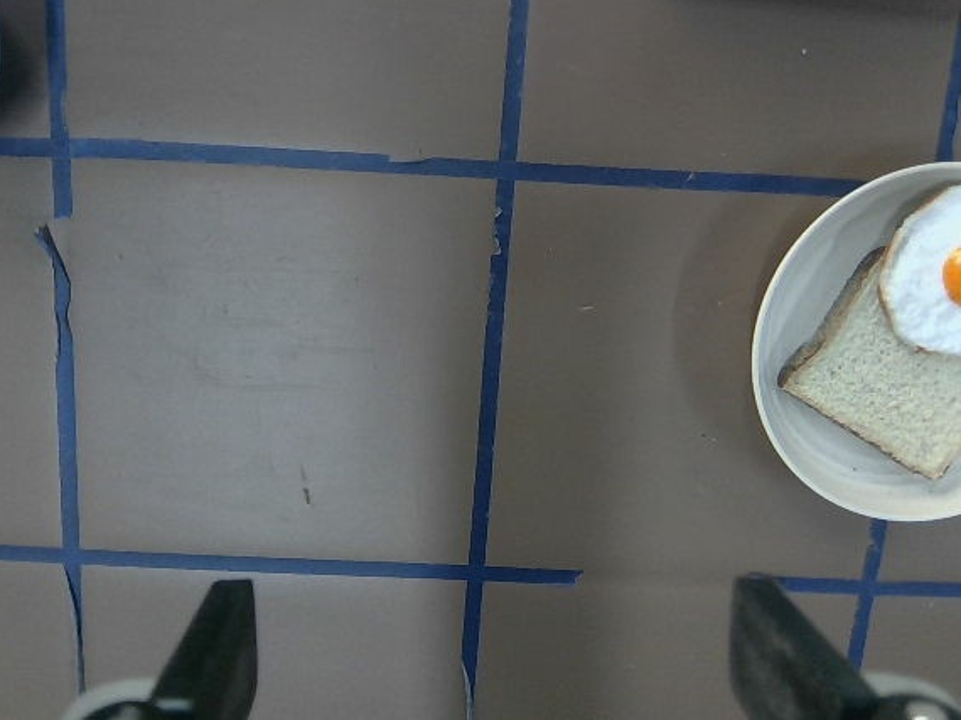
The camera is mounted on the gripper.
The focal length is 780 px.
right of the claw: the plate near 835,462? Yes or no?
Yes.

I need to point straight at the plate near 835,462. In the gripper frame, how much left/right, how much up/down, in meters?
The alignment correction needed for the plate near 835,462 in the gripper's frame is 0.223 m right and 0.059 m down.

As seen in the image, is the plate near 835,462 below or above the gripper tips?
The plate near 835,462 appears above the gripper tips in the image.

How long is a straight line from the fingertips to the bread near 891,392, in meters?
The bread near 891,392 is located 0.369 m from the end effector's fingertips.

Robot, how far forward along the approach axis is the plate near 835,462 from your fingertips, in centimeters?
The gripper's remaining advance to be level with the plate near 835,462 is 29.0 cm.

